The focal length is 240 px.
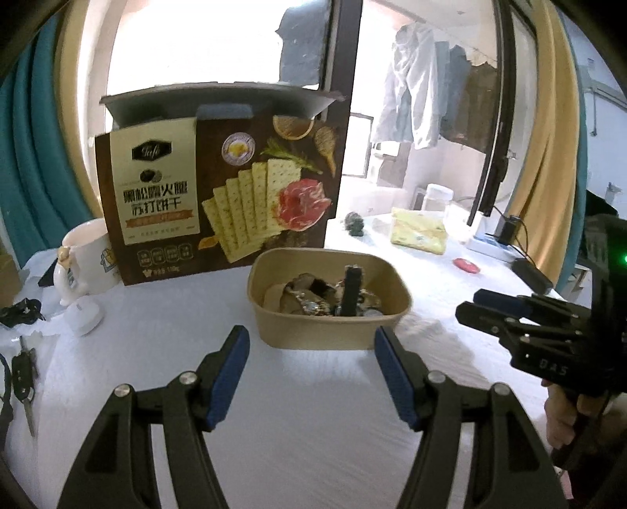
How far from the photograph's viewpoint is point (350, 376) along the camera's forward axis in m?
0.214

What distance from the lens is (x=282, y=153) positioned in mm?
284

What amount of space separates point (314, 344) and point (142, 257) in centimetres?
25.0

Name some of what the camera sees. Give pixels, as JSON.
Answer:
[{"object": "white mug", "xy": [88, 255]}]

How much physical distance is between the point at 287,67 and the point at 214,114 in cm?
46.1

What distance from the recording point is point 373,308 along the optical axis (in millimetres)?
268

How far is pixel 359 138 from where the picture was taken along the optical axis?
82.07 inches

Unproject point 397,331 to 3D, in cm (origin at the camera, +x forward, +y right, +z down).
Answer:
(26.9, 10.4, 7.6)

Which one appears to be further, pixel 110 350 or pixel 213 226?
pixel 213 226

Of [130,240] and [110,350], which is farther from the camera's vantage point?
[130,240]

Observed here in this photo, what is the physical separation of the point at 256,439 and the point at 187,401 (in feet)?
0.418

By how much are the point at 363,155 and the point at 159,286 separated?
228.3 cm

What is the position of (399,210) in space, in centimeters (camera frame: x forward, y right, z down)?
(47.4, 18.9, -11.9)

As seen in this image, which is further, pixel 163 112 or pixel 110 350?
pixel 163 112

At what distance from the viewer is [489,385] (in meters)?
0.195

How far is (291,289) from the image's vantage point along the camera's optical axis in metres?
0.250

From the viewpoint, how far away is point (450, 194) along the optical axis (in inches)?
18.51

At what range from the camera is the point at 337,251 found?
30.2cm
